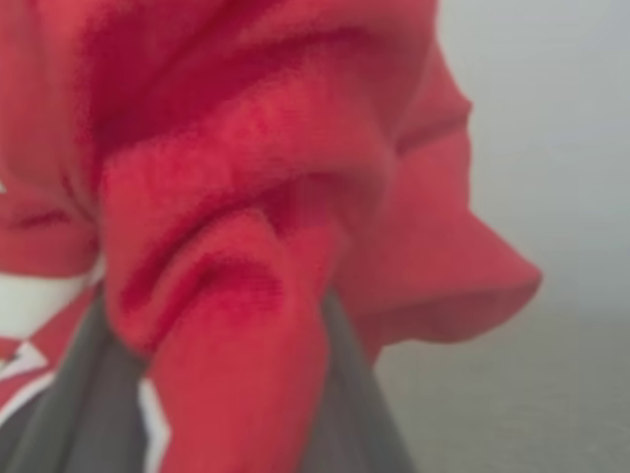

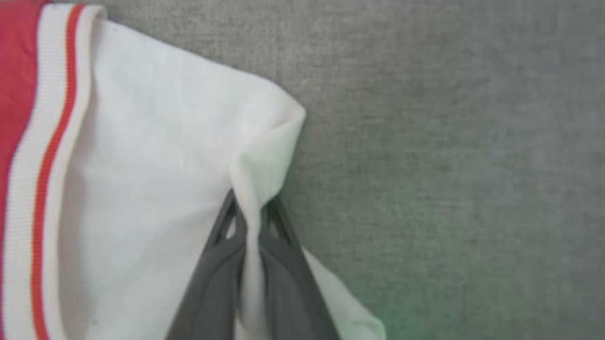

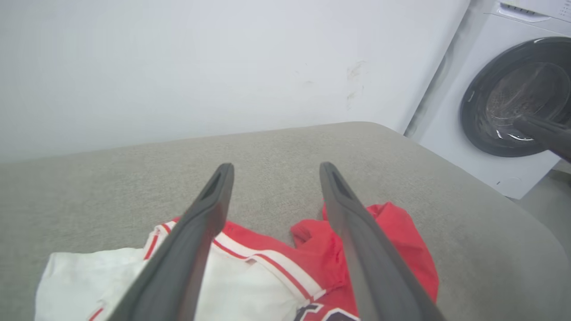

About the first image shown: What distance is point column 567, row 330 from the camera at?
about 46.2 cm
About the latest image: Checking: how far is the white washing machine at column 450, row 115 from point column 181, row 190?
about 119.5 cm
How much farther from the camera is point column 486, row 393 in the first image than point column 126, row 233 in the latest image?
17.3 cm
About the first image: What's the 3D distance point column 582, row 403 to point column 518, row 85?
about 25.1 cm
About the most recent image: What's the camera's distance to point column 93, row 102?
about 43.0 cm
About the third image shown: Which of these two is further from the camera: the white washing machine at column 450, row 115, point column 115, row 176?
the white washing machine at column 450, row 115
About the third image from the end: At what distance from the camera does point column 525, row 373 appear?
about 41.5 cm
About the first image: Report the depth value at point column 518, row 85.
about 53.0 cm
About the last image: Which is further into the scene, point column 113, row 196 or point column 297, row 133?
point column 297, row 133
